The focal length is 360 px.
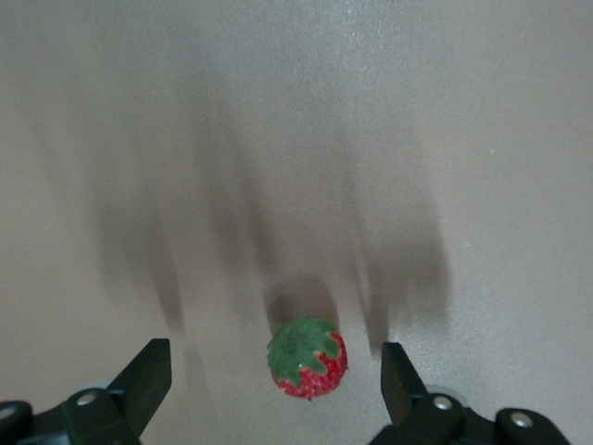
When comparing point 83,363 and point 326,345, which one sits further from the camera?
point 83,363

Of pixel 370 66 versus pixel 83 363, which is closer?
pixel 370 66

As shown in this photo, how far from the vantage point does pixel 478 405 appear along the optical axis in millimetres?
157

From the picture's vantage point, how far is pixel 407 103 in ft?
0.471

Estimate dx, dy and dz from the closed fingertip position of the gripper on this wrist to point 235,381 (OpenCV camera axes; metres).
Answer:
(-0.020, 0.012, 0.007)

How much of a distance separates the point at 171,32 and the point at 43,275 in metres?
0.132

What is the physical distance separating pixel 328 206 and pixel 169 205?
0.237ft

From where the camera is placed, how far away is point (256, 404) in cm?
17.1

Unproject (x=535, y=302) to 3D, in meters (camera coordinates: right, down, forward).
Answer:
(0.098, 0.032, 0.148)

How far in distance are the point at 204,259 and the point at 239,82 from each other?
7.9 centimetres

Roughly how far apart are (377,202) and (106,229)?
0.126m

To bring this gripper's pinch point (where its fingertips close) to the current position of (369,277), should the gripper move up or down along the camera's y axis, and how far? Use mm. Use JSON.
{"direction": "up", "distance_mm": 40}

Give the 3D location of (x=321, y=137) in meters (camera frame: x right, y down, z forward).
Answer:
(0.009, -0.037, 0.150)

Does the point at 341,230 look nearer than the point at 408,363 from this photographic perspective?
No

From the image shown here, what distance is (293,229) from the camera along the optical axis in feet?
0.515

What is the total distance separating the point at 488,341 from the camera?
0.500 feet

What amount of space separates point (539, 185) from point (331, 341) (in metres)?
0.104

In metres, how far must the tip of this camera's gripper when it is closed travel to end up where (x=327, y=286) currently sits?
0.043

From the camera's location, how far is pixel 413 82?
0.142 meters

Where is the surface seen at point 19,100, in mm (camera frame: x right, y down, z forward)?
(-130, -59, 166)

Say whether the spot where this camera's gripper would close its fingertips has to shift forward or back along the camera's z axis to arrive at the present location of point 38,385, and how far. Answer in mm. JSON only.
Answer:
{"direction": "forward", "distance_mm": 23}

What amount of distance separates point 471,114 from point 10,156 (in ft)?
0.684

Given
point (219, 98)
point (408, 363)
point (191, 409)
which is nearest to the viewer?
point (408, 363)

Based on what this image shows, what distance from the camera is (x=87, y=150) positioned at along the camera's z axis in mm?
165

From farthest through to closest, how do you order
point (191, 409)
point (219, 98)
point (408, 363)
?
point (191, 409)
point (219, 98)
point (408, 363)

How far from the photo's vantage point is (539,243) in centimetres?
14.4

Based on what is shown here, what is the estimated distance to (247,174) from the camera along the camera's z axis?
156mm
